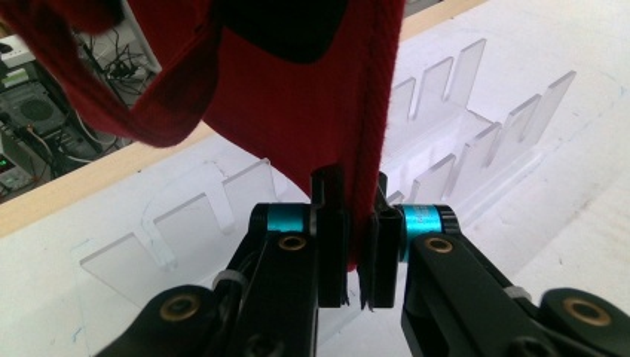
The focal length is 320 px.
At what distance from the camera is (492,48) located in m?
0.349

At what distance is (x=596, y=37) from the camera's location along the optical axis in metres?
0.342

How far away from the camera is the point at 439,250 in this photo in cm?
7.1

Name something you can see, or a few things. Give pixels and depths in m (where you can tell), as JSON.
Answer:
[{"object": "red cloth", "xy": [297, 112], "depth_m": 0.107}, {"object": "clear acrylic slotted rack", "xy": [477, 125]}]

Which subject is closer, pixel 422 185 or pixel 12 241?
pixel 422 185

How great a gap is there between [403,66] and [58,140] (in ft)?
4.370

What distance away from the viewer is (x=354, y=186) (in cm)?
8.3

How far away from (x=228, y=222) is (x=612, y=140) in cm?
29.5

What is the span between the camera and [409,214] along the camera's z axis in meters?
0.084

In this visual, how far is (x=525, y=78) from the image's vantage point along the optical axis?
31.0cm

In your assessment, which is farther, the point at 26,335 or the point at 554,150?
the point at 554,150

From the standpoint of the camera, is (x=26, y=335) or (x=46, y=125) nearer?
(x=26, y=335)

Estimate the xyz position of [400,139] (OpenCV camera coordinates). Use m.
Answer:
(0.069, -0.032, 0.263)

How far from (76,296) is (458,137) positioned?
1.003ft

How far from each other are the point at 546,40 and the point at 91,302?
0.479 meters

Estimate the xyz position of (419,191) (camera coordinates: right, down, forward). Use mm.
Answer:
(54, 6, 168)

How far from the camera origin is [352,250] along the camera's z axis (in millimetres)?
91

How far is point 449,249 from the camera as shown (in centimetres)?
7.2
